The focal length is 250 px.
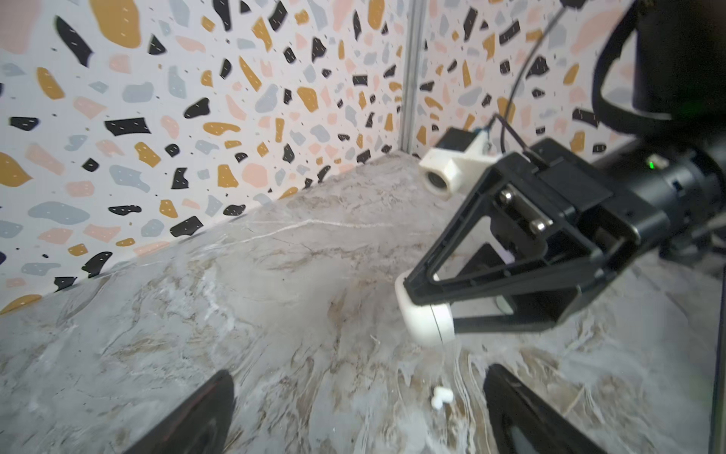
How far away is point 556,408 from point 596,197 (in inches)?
11.42

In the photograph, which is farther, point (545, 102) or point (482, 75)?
point (482, 75)

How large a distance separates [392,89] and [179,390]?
0.784 metres

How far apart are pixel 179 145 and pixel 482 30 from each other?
2.268ft

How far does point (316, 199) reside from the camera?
0.616m

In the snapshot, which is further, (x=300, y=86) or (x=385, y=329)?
(x=300, y=86)

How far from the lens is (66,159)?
38.5 cm

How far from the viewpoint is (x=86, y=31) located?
1.129 ft

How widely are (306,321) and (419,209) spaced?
1.128 feet

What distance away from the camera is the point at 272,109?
0.547m

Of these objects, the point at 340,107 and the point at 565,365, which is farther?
the point at 340,107

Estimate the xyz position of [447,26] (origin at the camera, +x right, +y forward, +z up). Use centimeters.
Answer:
(22.3, 63.6, 49.8)

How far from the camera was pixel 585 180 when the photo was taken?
116mm

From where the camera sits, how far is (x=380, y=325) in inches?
14.47

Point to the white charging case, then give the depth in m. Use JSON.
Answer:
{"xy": [426, 320], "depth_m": 0.140}

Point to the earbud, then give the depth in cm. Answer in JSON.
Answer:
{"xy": [441, 396], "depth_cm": 28.7}

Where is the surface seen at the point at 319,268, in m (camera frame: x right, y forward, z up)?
(-0.068, 0.449, -0.049)

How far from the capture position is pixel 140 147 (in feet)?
1.429

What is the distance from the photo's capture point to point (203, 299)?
1.329 ft
